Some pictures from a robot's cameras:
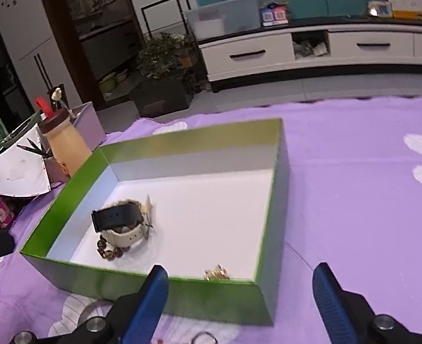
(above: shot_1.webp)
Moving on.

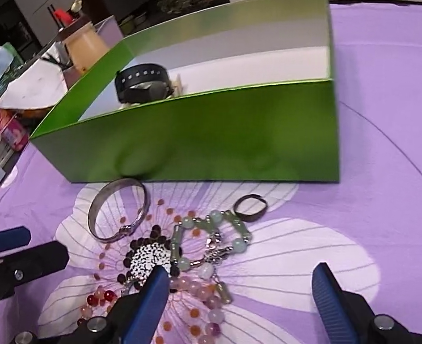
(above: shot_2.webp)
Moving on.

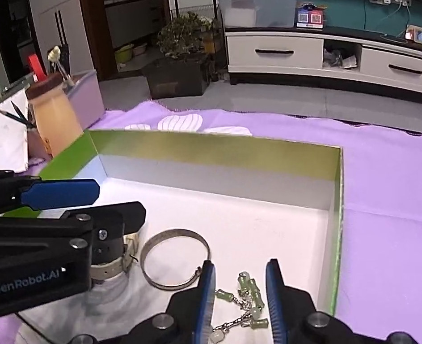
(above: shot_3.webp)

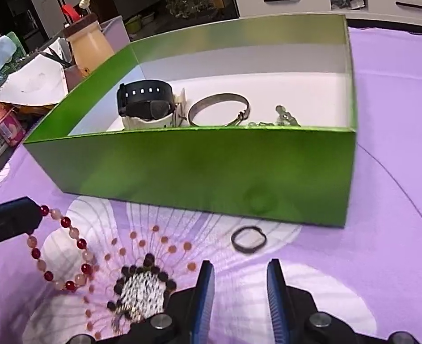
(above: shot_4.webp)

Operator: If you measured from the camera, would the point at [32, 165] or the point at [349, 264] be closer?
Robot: the point at [349, 264]
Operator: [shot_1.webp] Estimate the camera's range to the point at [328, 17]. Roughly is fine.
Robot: about 5 ft
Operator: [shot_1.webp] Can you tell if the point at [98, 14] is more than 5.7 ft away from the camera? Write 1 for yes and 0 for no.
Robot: 1
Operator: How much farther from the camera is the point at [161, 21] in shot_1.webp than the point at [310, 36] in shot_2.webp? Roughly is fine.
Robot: 5 ft
